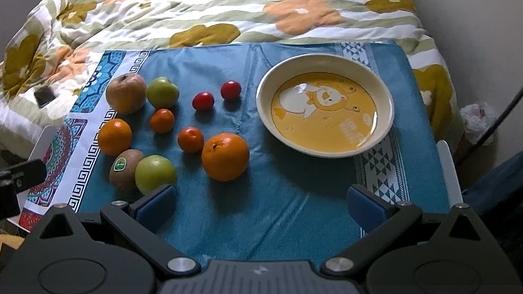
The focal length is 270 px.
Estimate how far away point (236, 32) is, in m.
0.882
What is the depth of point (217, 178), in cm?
32.0
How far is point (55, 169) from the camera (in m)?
0.365
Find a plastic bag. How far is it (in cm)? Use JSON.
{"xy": [477, 118], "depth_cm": 67.7}
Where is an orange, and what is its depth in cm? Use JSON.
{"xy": [224, 157], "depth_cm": 31.3}
